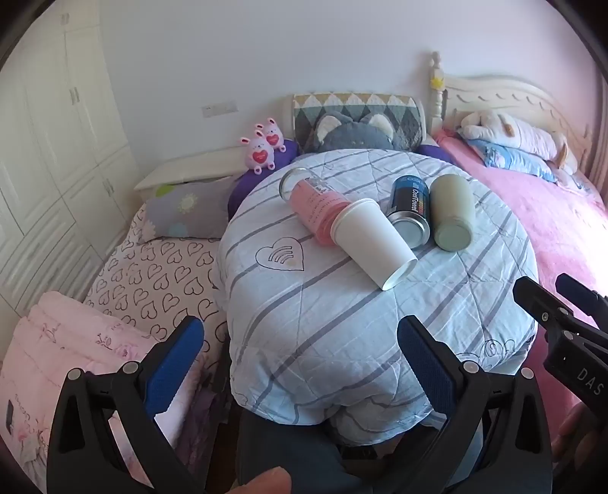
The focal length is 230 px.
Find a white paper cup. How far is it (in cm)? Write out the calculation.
Pixel: (374, 241)
Endpoints: (355, 262), (392, 225)
Size in the image = sqrt((392 - 355)^2 + (262 - 225)^2) = 52 px
Physical size: about 5.9 cm
Distance = focal length * physical size / size in the image = 230 * 5.9 / 52 = 26.1 cm
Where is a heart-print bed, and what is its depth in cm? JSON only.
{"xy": [159, 277], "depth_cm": 90.4}
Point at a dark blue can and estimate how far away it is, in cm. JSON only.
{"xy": [410, 209], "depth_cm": 26.3}
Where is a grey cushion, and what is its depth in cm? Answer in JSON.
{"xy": [357, 137], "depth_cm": 93.9}
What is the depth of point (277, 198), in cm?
41.6
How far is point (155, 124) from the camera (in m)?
1.35
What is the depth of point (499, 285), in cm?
22.1
